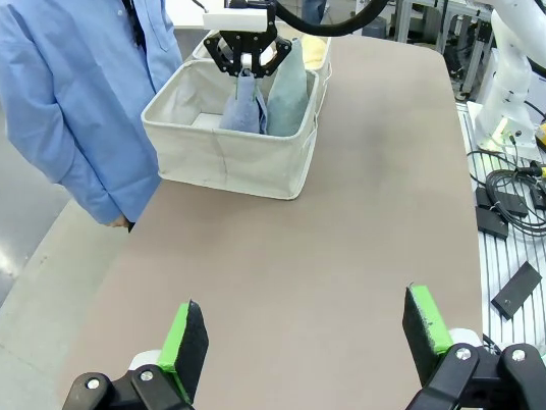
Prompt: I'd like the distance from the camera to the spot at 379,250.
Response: 58.2 centimeters.

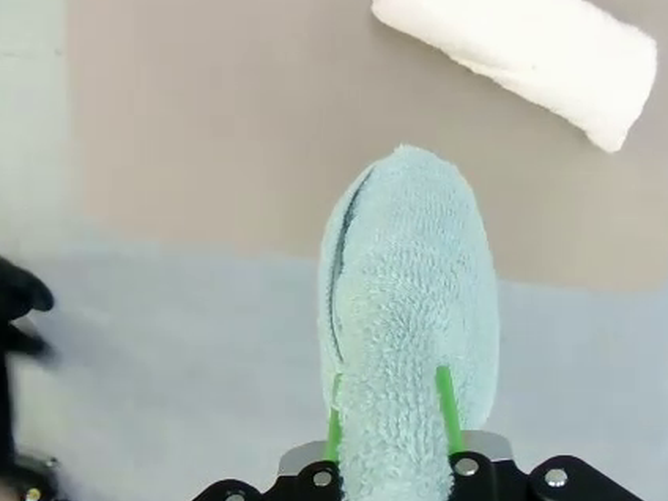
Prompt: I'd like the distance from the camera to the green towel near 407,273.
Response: 16.1 centimeters.

